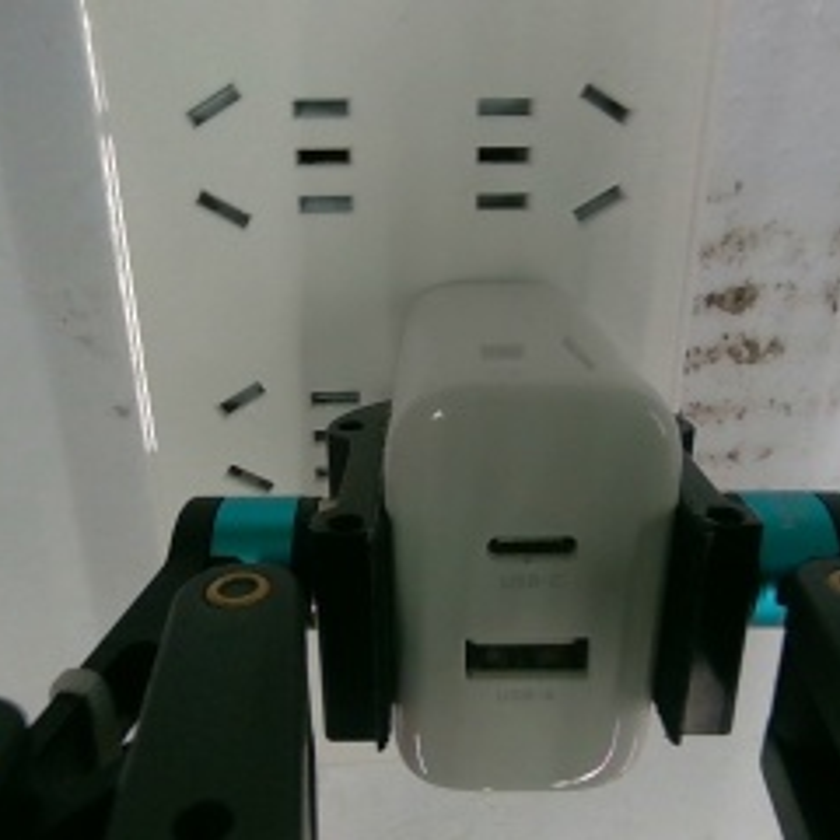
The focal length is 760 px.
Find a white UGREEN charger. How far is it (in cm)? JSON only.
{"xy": [533, 449], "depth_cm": 7.6}
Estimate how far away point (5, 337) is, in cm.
13.9
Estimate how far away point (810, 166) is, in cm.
14.0
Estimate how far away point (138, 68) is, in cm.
9.9
